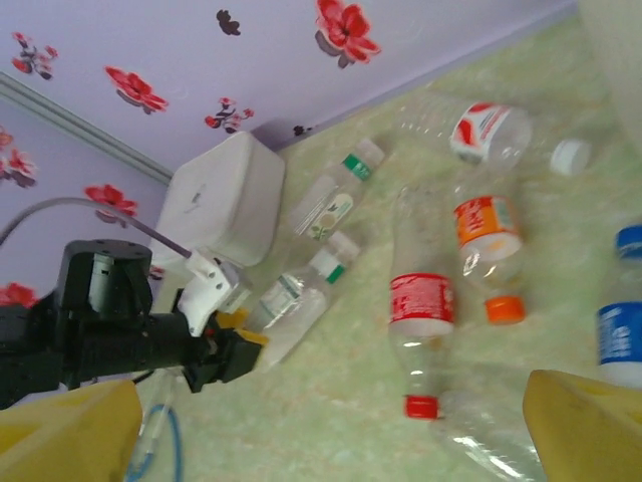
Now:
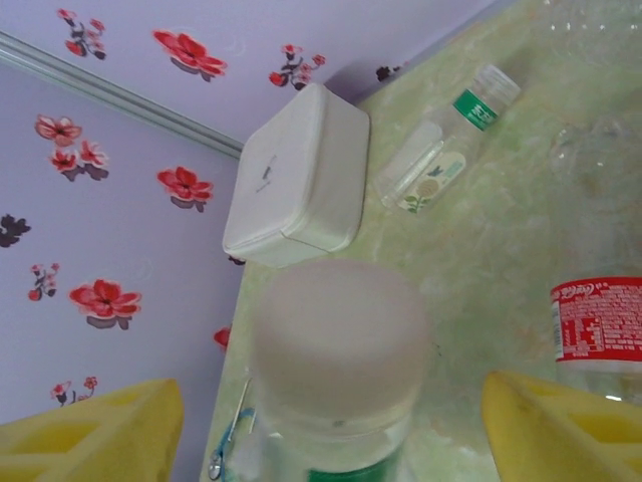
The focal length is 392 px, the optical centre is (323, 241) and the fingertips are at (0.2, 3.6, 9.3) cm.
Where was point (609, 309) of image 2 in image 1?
[414, 291]
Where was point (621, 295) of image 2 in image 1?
[421, 283]
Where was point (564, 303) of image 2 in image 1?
[394, 290]
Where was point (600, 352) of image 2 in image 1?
[407, 315]
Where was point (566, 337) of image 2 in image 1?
[393, 309]
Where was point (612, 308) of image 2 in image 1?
[416, 290]
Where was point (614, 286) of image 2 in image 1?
[418, 278]
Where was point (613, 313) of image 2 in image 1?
[416, 293]
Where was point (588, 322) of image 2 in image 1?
[403, 299]
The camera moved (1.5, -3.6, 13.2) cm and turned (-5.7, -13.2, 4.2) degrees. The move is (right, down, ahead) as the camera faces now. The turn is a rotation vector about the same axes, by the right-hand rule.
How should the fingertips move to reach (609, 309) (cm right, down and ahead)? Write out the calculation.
Same point in image 1: (414, 291)
Lens distortion: small
With the camera's turn undone = (414, 291) rotated by (5.7, 13.2, -4.2) degrees = (518, 243)
Parallax in x = 518 − 609 = -91 px
Pixels from centre = 518 − 323 = 195 px
Depth = (focal length × move right − pixels from centre × move ahead) ÷ parallax = (392 × 1.5 − 195 × 13.2) ÷ (-91) = (588 − 2574) ÷ (-91) = -1986 ÷ (-91) = 21.8 cm
Right of the camera ≈ 16.1 cm
Down from the camera ≈ 3.8 cm
From the fingertips = (right, down, depth) − fingertips = (16.1, 3.8, 21.8) − (0.2, 3.6, 9.3) = (15.9, 0.2, 12.5) cm
Between the fingers? no
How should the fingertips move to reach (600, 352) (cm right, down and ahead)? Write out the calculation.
Same point in image 1: (407, 315)
Lens distortion: small
With the camera's turn undone = (407, 315) rotated by (5.7, 13.2, -4.2) degrees = (511, 269)
Parallax in x = 511 − 600 = -89 px
Pixels from centre = 511 − 323 = 188 px
Depth = (focal length × move right − pixels from centre × move ahead) ÷ parallax = (392 × 1.5 − 188 × 13.2) ÷ (-89) = (588 − 2481.6) ÷ (-89) = -1893.6 ÷ (-89) = 21.3 cm
Right of the camera ≈ 15.3 cm
Down from the camera ≈ 6.1 cm
From the fingertips = (right, down, depth) − fingertips = (15.3, 6.1, 21.3) − (0.2, 3.6, 9.3) = (15.1, 2.5, 12.0) cm
Between the fingers? no
